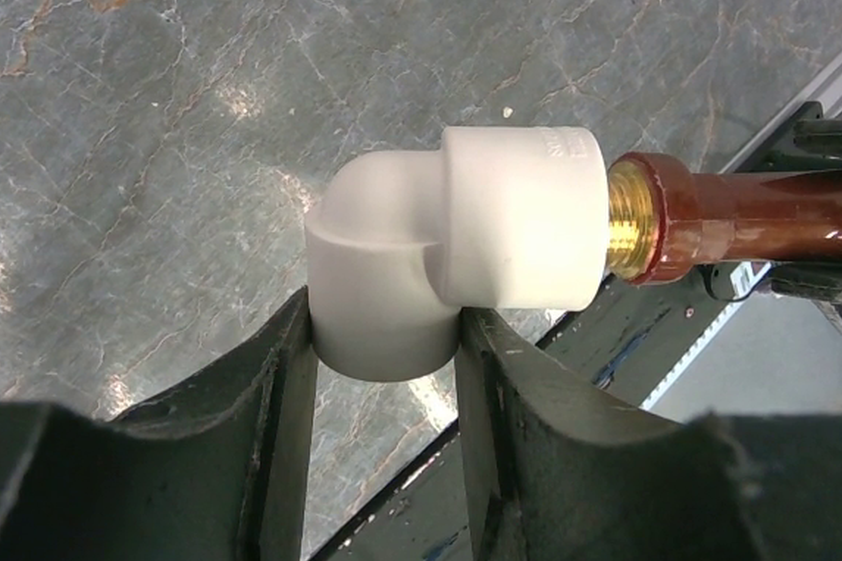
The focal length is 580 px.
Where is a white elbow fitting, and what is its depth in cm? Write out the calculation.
Pixel: (493, 221)
Edge pixels: (309, 292), (607, 196)
Apparent size = sqrt((607 - 309)^2 + (292 - 196)^2) = 313 px
Actual size ≈ 6.4 cm
Depth = focal length * actual size / apparent size = 580 * 6.4 / 313 = 11.9 cm
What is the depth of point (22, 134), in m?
0.228
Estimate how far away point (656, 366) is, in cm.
45.8
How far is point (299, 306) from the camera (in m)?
0.124
